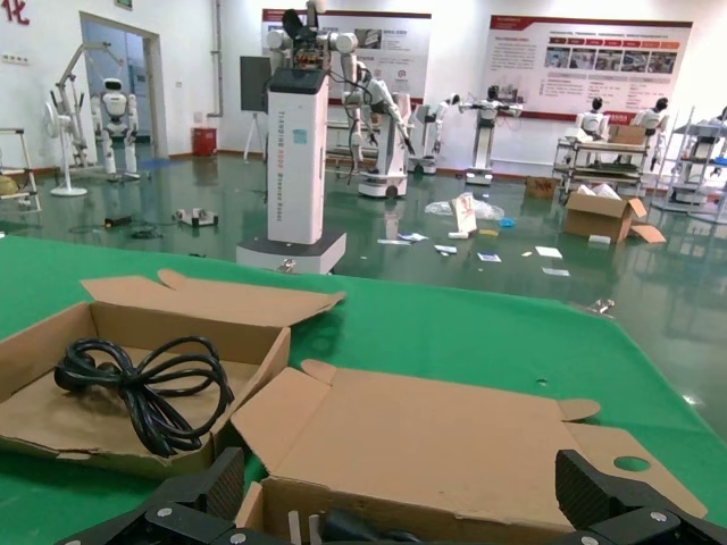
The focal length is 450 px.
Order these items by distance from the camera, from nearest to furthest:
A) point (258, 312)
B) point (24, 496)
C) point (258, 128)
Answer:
point (24, 496), point (258, 312), point (258, 128)

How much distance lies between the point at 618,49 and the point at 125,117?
6.474 meters

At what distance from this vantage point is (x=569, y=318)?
696 millimetres

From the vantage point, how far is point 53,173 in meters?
5.162

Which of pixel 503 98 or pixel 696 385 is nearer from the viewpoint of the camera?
pixel 696 385

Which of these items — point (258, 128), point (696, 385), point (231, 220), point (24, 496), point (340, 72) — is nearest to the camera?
point (24, 496)

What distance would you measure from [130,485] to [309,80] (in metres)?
2.461

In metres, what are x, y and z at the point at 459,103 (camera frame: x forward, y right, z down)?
(6.247, 1.316, -2.414)

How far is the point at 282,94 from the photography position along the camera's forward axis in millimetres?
2431

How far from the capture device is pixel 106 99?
17.187 feet

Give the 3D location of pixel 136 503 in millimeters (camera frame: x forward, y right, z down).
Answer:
(321, -167, 167)

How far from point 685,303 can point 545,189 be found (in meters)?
3.396

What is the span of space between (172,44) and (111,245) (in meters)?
4.125

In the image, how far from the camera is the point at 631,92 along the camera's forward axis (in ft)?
19.807

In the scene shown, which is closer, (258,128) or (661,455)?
(661,455)

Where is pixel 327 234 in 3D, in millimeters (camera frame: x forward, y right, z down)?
(2942, -252, -268)

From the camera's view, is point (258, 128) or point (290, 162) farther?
point (258, 128)

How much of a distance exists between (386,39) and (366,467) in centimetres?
696.3

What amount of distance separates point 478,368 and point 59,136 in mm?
5988

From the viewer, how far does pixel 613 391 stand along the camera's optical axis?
508 mm

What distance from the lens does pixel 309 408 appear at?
15.43 inches

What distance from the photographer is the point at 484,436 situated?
1.255 ft

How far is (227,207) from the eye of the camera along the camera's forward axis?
470.7cm
